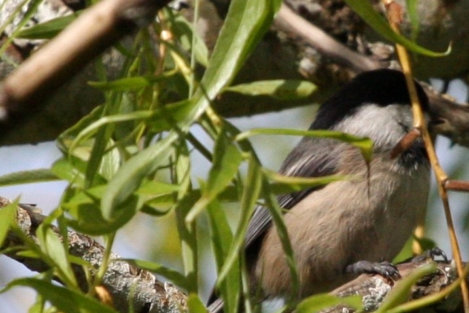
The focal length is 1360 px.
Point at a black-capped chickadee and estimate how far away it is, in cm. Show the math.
Position in the image: (348, 204)
Opposite edges: (219, 310), (418, 85)
Apparent size = √((418 − 219)² + (310 − 85)²) = 300 px
Actual size ≈ 8.7 cm
Distance from the camera = focal length × actual size ÷ apparent size = 1360 × 8.7 ÷ 300 = 39.4 cm
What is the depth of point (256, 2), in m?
0.240
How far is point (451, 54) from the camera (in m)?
0.378
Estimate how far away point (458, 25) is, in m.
0.377
